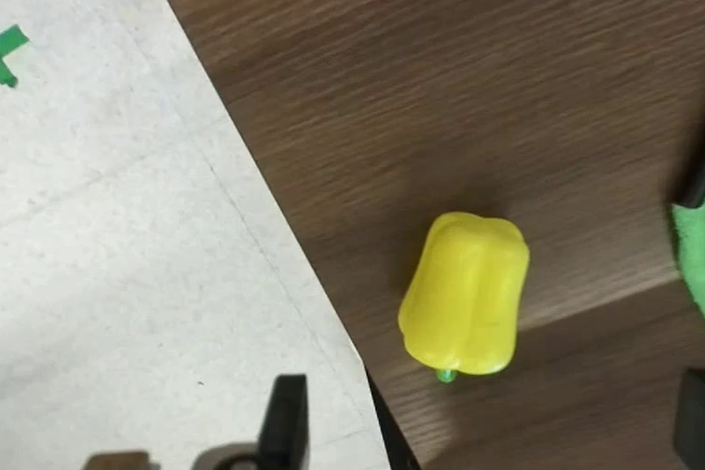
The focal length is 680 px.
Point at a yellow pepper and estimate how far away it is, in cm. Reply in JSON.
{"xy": [457, 317], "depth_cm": 23.6}
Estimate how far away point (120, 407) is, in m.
1.14
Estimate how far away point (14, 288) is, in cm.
101.9
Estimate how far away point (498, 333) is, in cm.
23.8
